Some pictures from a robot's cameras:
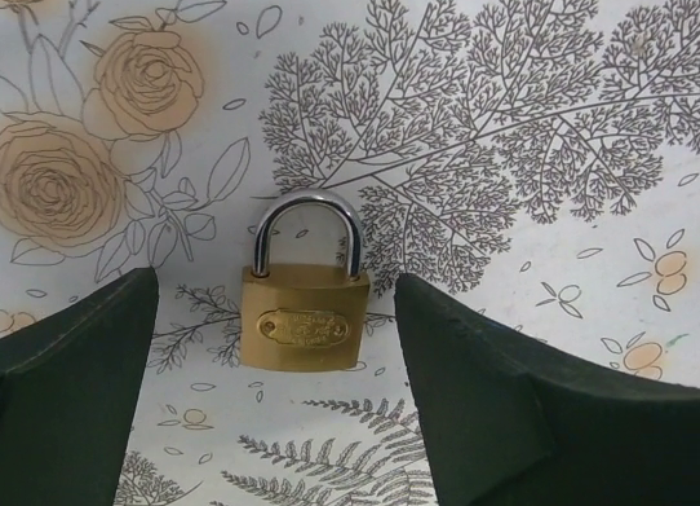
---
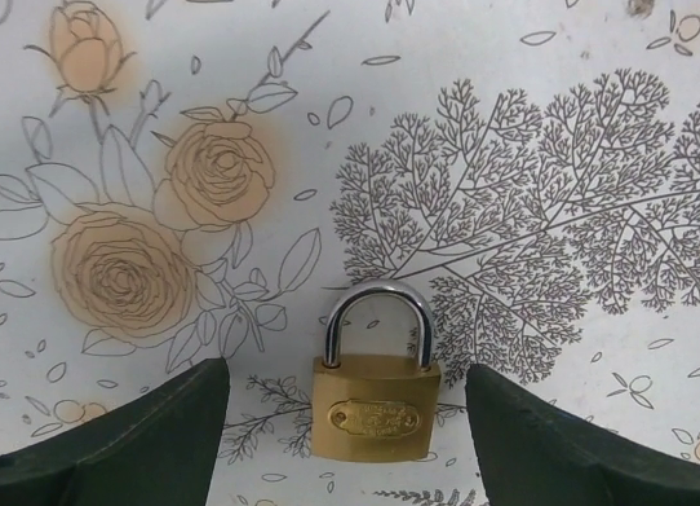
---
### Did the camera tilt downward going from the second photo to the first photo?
yes

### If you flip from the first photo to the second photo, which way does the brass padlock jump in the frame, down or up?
down

